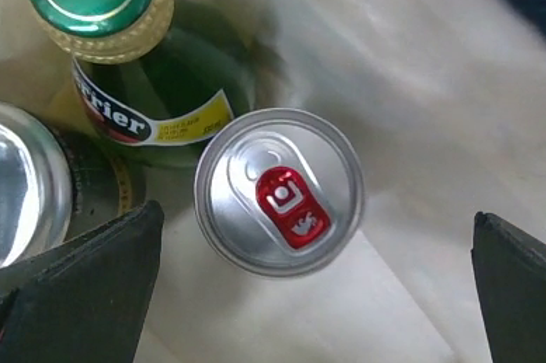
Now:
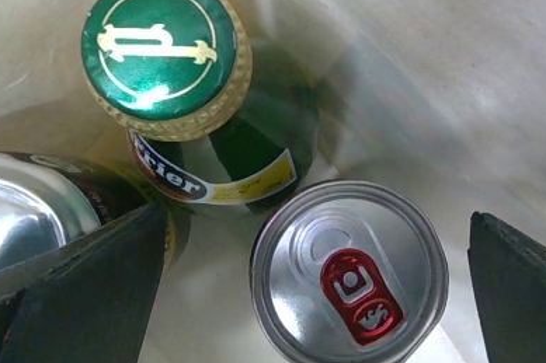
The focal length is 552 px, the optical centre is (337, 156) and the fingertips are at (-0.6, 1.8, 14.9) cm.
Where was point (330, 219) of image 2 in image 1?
[261, 142]
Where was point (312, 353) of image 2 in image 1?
[251, 259]
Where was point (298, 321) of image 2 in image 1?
[237, 231]
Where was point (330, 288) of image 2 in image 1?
[264, 200]
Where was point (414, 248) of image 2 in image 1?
[336, 164]
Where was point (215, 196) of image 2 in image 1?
[159, 136]
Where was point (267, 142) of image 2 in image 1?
[200, 82]
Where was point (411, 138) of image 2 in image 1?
[335, 75]
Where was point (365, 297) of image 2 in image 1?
[296, 208]
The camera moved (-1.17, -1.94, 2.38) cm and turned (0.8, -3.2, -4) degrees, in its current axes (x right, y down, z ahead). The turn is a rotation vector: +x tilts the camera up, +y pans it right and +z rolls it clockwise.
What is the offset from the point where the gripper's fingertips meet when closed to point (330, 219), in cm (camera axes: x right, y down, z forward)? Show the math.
In image 1: (261, 142)
Lens distortion: small
Without the rotation = (261, 142) rotated by (-0.8, 3.2, 4) degrees = (293, 146)
Shift in y = 146 − 219 = -73 px
Pixels from centre = 146 − 156 = -10 px
Depth = (focal length × move down − pixels from centre × move ahead) ÷ shift = (552 × (-1.94) − (-10) × 2.38) ÷ (-73) = (-1070.88 − (-23.8)) ÷ (-73) = -1047.08 ÷ (-73) = 14.3 cm
Right of the camera = (x − centre x) × depth ÷ focal length = (330 − 337) × 14.3 ÷ 552 = -0.2 cm
Down from the camera = (y − centre y) × depth ÷ focal length = (219 − 156) × 14.3 ÷ 552 = 1.6 cm
From the fingertips = (right, down, depth) − fingertips = (-0.2, 1.6, 14.3) − (-0.6, 1.8, 14.9) = (0.4, -0.2, -0.6) cm
If I closed now, would that point be between the fingertips? yes
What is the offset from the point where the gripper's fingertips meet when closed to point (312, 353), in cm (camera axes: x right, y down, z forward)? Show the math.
In image 1: (251, 259)
Lens distortion: small
Without the rotation = (251, 259) rotated by (-0.8, 3.2, 4) degrees = (275, 261)
Shift in y = 261 − 353 = -92 px
Pixels from centre = 261 − 156 = 105 px
Depth = (focal length × move down − pixels from centre × move ahead) ÷ shift = (552 × (-1.94) − 105 × 2.38) ÷ (-92) = (-1070.88 − 249.9) ÷ (-92) = -1320.78 ÷ (-92) = 14.4 cm
Right of the camera = (x − centre x) × depth ÷ focal length = (312 − 337) × 14.4 ÷ 552 = -0.7 cm
Down from the camera = (y − centre y) × depth ÷ focal length = (353 − 156) × 14.4 ÷ 552 = 5.1 cm
From the fingertips = (right, down, depth) − fingertips = (-0.7, 5.1, 14.4) − (-0.6, 1.8, 14.9) = (-0.1, 3.3, -0.5) cm
If I closed now, would that point be between the fingertips? maybe
